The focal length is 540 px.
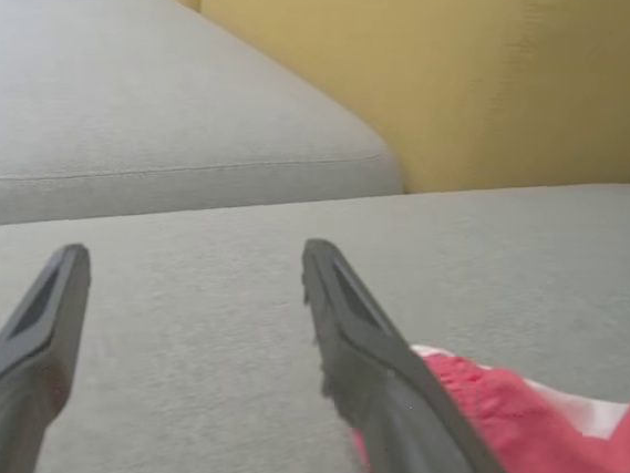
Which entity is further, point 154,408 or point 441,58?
point 441,58

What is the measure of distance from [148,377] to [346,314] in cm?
18.8

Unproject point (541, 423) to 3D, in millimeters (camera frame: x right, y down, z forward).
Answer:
(71, 60, 194)

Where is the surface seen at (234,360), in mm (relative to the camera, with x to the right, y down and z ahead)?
(-40, 62, 270)

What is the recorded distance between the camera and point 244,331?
0.290 m

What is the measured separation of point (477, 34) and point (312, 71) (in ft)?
1.178

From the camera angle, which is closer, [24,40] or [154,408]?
[154,408]

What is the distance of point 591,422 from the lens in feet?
0.783

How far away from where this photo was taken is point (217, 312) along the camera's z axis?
11.79 inches

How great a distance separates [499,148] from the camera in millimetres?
694

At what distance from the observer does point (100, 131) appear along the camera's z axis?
21.78 inches

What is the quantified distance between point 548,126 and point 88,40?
2.179 ft

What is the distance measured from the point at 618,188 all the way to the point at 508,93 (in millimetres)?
150

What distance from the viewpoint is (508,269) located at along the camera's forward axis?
397 mm

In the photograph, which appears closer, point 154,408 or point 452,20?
point 154,408

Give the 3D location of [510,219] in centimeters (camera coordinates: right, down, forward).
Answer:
(15.5, -1.4, 48.1)

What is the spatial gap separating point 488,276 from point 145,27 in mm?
840

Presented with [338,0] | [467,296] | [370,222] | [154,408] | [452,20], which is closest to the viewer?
[154,408]

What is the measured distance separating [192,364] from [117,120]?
40.5 centimetres

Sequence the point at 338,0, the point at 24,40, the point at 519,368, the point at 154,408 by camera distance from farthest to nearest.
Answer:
1. the point at 338,0
2. the point at 24,40
3. the point at 519,368
4. the point at 154,408

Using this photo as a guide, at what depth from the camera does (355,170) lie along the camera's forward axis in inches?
26.58

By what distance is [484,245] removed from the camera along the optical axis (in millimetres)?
427

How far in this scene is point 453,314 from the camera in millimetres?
339
